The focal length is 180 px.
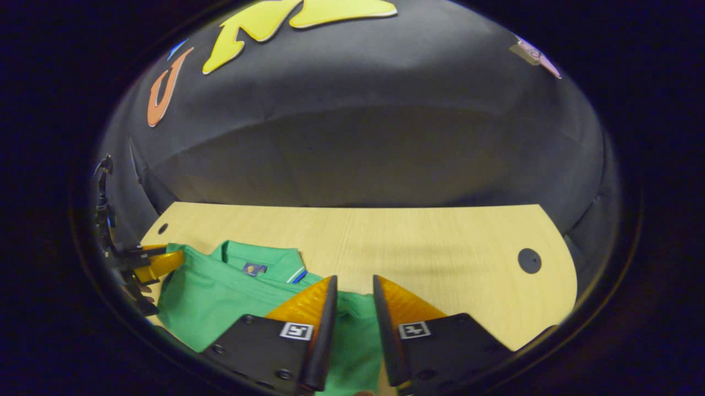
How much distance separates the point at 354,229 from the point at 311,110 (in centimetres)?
20.2

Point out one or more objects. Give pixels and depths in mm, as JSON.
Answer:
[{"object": "table", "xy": [429, 242], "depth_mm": 224}, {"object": "shirt", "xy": [220, 291], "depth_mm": 159}]

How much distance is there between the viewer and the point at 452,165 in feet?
0.754

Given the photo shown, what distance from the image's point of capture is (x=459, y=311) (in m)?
0.131

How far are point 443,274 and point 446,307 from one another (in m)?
0.049

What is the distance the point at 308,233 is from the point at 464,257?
231 mm

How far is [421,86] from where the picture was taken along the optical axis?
158 mm

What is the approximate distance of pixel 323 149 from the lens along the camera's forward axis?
24.0 cm

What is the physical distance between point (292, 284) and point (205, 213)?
352 mm

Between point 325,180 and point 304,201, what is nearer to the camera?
point 325,180

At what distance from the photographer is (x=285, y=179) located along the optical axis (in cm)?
28.5

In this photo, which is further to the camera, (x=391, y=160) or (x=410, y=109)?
(x=391, y=160)

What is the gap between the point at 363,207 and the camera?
0.310 metres

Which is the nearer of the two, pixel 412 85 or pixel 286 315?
pixel 286 315

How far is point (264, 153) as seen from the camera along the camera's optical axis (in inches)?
9.91

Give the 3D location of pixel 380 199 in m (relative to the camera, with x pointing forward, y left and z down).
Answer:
(0.295, -0.046, -0.005)

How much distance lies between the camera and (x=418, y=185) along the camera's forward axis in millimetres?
264

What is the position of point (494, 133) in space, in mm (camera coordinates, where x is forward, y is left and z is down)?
(176, -207, -114)
